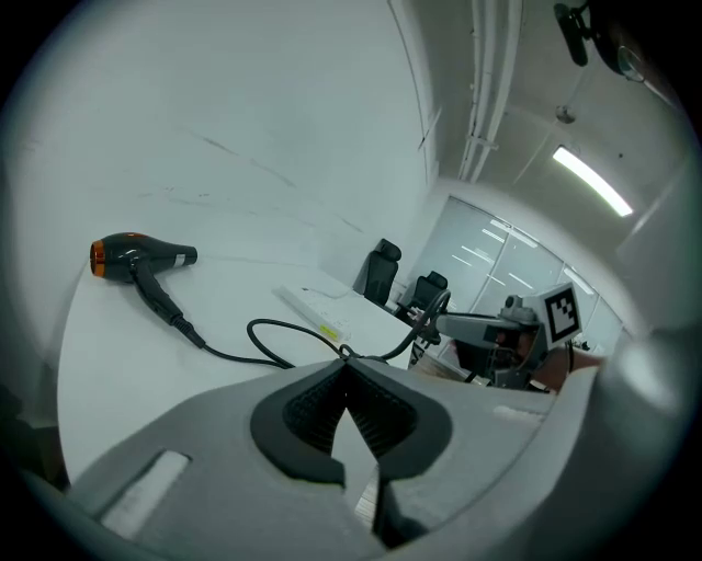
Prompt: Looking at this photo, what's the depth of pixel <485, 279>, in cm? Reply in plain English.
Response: Estimated at 207 cm.

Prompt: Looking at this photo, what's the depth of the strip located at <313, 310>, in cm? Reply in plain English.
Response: Estimated at 41 cm.

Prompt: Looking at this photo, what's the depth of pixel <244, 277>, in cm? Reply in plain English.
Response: Estimated at 42 cm.

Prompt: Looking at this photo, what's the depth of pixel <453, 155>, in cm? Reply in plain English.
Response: Estimated at 214 cm.

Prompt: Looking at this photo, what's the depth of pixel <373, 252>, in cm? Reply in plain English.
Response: Estimated at 152 cm.

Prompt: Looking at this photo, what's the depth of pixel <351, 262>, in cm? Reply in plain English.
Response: Estimated at 127 cm.

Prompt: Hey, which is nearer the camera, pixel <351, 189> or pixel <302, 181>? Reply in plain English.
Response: Closer: pixel <302, 181>

